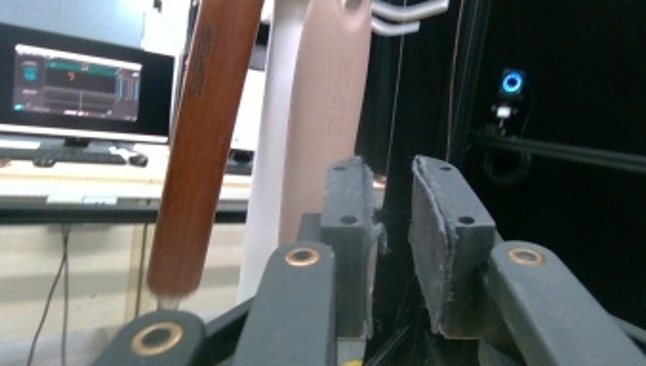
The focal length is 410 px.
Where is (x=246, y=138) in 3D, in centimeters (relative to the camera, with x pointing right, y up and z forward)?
(-30.7, 18.4, 169.6)

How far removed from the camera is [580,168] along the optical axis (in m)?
1.110

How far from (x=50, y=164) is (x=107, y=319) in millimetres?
501

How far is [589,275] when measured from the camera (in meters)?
1.095

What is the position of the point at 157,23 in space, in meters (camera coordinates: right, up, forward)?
(-1.457, 1.407, 3.656)

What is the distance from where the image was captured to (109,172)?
1295mm

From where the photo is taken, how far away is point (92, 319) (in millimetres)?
1310

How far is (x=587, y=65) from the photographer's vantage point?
1069 mm

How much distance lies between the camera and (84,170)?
1.262m

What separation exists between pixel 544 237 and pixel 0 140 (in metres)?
1.749

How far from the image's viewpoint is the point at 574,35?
1.095 m

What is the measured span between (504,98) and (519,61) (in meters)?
0.121

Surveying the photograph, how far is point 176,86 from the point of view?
156.3 cm

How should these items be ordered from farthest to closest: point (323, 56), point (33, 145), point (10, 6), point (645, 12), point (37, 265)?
point (10, 6)
point (33, 145)
point (37, 265)
point (645, 12)
point (323, 56)

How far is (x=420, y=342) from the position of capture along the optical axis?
1457 millimetres

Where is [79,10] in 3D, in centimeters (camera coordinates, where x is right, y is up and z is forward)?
(-199.1, 141.4, 341.6)

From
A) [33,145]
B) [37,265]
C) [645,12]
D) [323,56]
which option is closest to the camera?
[323,56]

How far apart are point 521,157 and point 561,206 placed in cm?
19.7

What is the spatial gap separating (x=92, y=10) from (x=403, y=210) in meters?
3.383

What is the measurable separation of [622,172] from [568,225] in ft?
0.698

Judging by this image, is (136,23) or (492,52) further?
(136,23)

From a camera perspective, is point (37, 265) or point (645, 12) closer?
point (645, 12)

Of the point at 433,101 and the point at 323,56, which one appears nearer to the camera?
the point at 323,56
